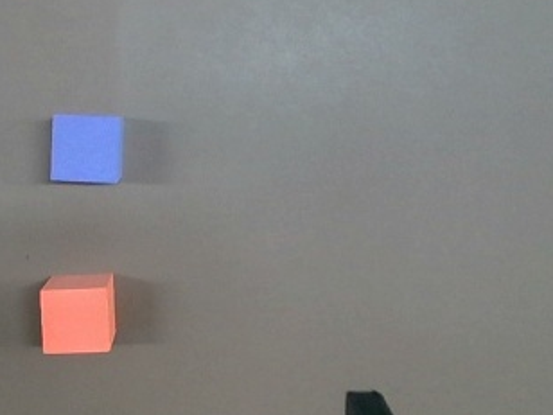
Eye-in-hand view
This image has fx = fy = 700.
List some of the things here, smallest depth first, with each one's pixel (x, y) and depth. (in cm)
blue cube: [85, 148], 63.1 cm
orange cube: [76, 311], 64.4 cm

